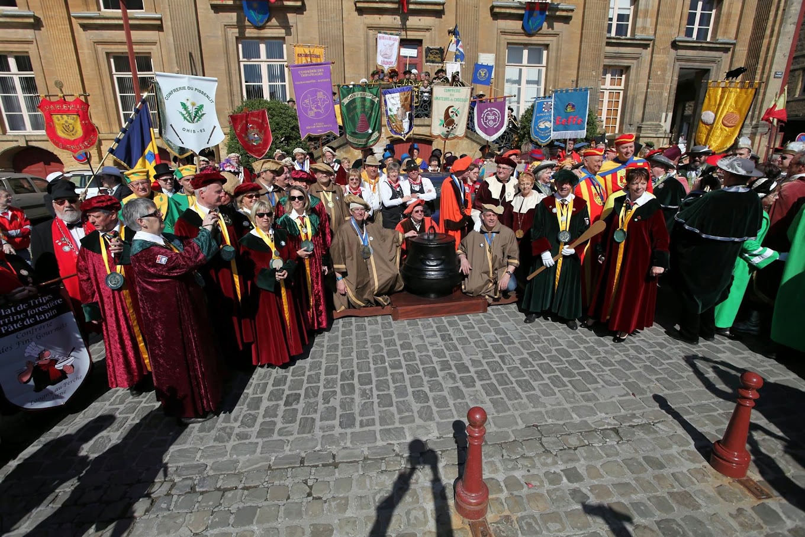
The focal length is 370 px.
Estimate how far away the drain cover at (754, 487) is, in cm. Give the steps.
Endpoints: (735, 479), (772, 496)
True size ≈ 29.8 cm
Size in the image = √((772 − 735)² + (496 − 479)²) = 41 px
Distance = focal length × true size / size in the image = 370 × 29.8 / 41 = 268.9 cm
